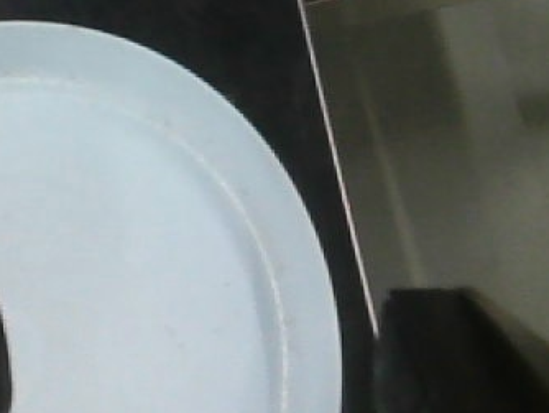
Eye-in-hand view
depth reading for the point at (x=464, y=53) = 1102 mm
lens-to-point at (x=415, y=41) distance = 1116 mm
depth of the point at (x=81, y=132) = 237 mm
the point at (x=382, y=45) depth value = 1121 mm
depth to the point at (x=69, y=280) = 229 mm
